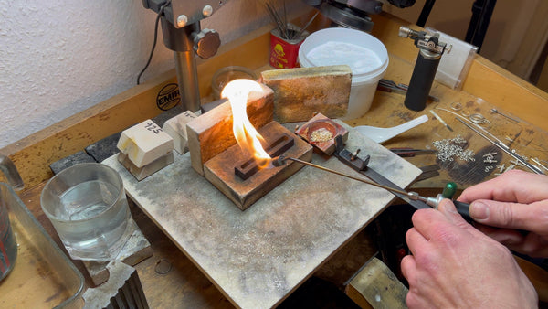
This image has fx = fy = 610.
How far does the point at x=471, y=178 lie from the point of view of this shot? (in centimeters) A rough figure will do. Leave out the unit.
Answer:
89
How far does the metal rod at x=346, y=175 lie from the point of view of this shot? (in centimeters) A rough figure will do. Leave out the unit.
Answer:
74
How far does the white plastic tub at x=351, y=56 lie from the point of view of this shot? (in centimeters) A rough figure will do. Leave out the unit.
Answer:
100
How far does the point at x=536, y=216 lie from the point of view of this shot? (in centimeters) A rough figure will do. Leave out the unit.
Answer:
67
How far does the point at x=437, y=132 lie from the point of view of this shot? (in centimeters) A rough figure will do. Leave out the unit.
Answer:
96
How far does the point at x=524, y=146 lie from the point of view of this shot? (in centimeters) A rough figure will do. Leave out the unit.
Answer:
94
